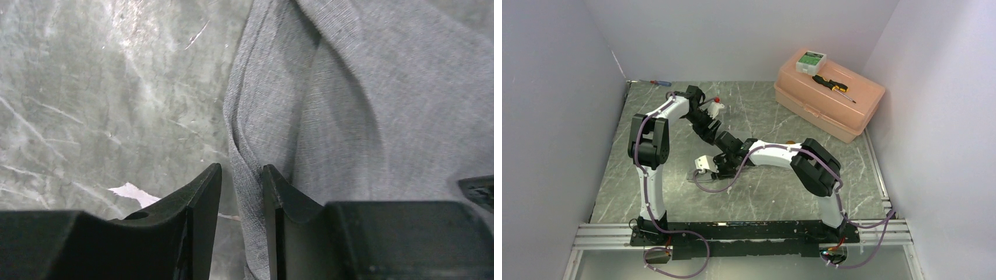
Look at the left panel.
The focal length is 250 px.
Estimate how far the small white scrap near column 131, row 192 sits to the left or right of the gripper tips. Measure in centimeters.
Maybe 6.9 centimeters left.
